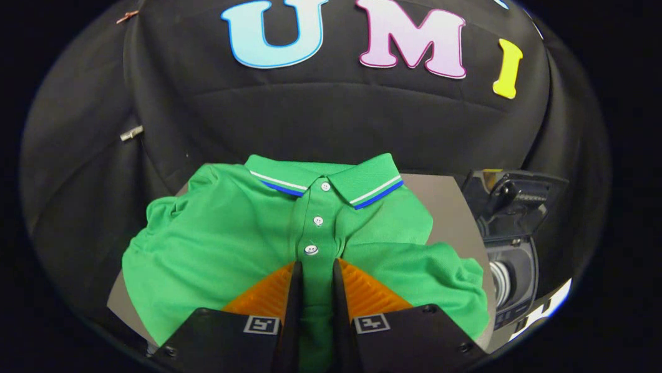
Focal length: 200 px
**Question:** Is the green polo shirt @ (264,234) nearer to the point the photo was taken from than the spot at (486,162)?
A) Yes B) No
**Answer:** A)

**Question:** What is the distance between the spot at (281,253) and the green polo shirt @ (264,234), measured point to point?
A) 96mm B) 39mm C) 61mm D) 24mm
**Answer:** D)

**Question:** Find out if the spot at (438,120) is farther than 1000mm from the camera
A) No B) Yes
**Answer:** A)

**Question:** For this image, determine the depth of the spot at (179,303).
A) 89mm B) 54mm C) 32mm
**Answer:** A)

